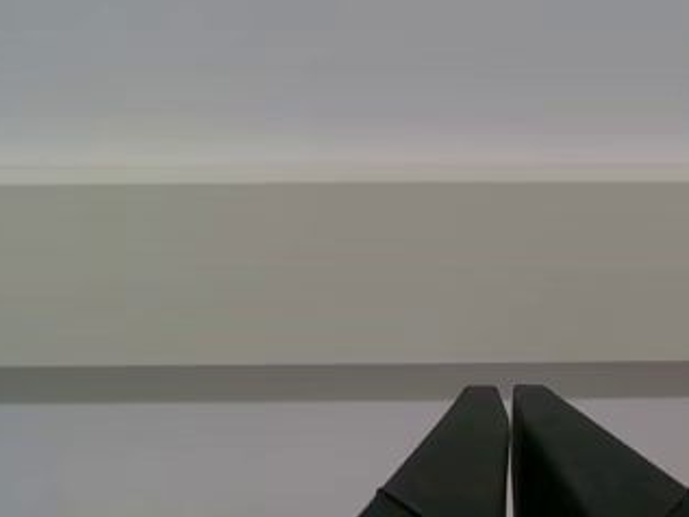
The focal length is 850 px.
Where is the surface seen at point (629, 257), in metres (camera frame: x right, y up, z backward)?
(0.168, 0.001, -0.488)

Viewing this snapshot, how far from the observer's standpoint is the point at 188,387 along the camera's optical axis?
552 millimetres

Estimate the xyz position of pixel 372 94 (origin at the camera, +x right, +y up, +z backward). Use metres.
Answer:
(0.017, 0.092, -0.478)

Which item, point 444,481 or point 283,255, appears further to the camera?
point 283,255

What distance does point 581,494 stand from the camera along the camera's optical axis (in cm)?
7.2

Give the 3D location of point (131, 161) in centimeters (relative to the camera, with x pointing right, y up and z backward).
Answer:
(-12.1, 5.5, -50.2)

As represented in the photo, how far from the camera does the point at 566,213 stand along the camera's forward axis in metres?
0.483

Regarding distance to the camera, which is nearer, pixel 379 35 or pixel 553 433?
pixel 553 433

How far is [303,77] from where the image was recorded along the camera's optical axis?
18.84 inches

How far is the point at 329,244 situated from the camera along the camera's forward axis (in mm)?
499

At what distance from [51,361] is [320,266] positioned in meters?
0.177

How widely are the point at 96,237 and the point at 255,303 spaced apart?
0.098 m

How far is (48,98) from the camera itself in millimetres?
492

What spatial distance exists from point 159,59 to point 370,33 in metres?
0.117

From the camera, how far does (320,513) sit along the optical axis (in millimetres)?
580

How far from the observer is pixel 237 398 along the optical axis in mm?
553

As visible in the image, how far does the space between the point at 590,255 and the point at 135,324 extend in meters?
0.274

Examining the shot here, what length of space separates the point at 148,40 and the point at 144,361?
190 millimetres

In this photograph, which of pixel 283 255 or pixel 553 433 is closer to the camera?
pixel 553 433

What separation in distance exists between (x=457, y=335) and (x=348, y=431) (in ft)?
0.339

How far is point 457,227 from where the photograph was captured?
0.490 m
